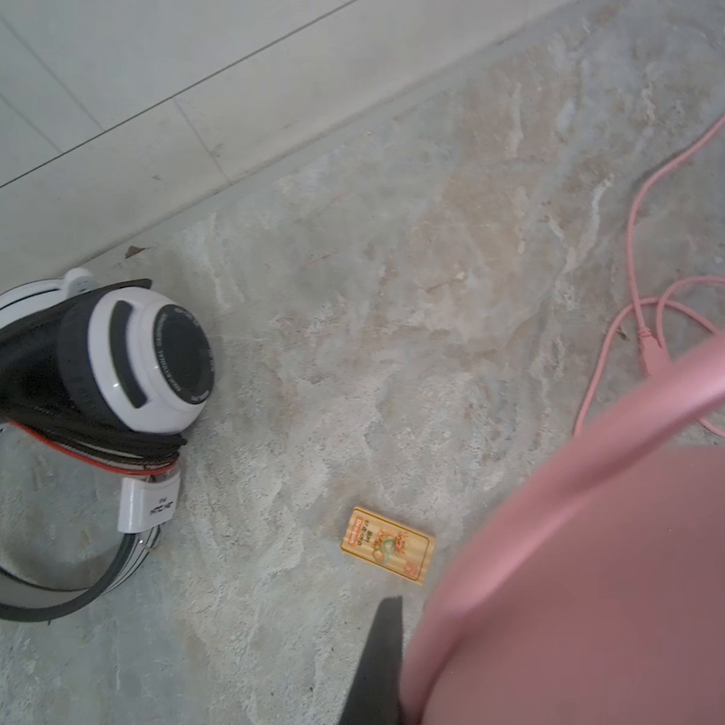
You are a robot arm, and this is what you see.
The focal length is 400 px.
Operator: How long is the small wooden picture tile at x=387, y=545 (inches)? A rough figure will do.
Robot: 2 inches
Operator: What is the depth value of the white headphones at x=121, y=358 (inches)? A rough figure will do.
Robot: 10 inches
